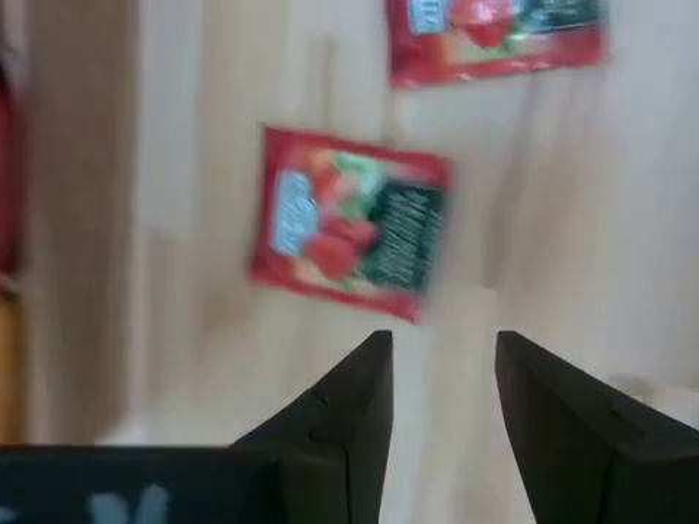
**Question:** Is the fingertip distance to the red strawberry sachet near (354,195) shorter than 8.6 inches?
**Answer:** yes

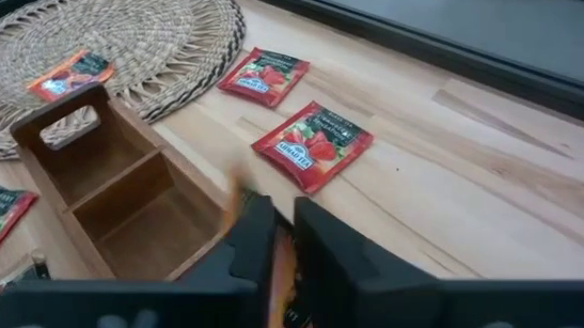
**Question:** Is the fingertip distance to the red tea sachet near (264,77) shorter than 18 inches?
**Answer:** yes

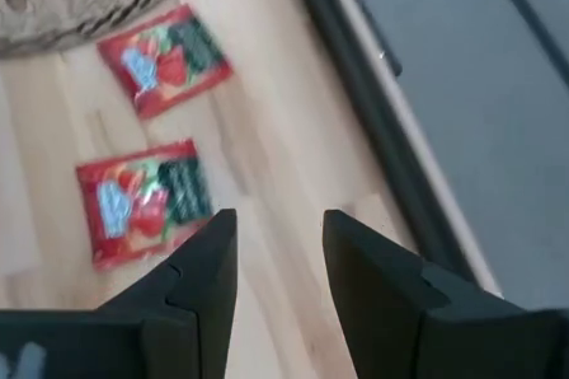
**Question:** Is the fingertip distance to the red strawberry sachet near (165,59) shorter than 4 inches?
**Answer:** no

